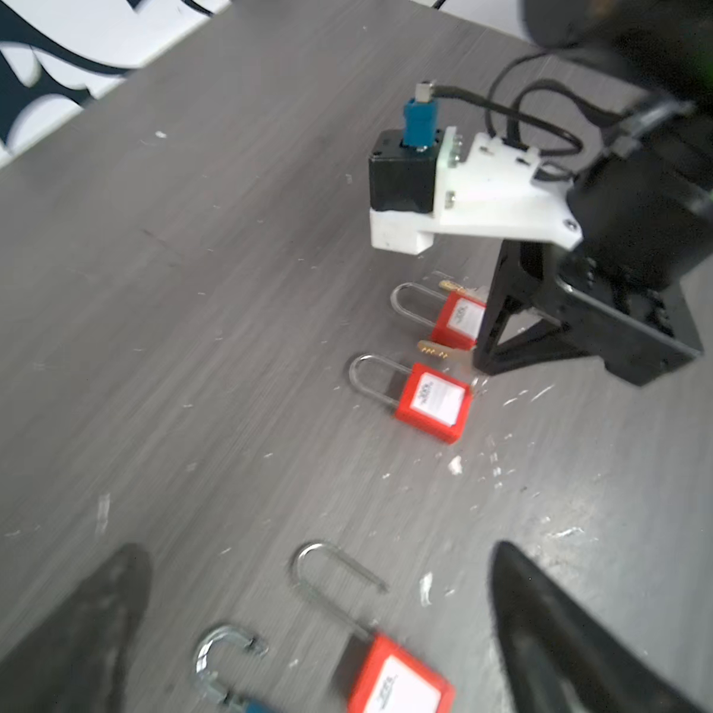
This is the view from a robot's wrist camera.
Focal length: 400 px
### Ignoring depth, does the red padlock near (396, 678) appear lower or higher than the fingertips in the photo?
lower

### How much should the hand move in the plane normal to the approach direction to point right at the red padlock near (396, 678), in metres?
0.045 m to the right / 0.157 m down

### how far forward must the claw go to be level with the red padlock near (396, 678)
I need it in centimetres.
about 5.2 cm

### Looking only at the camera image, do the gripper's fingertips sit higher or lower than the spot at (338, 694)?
higher

